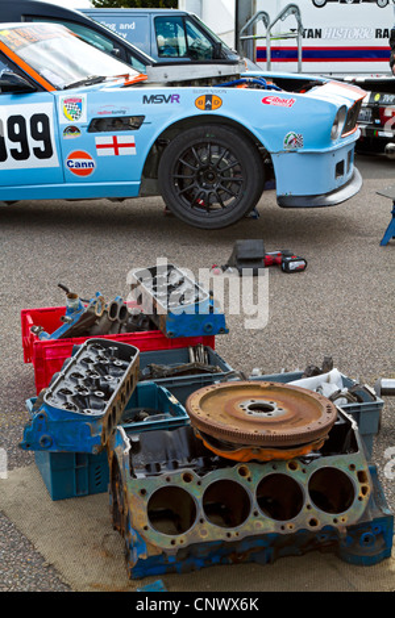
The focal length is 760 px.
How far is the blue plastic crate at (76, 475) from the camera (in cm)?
279.3
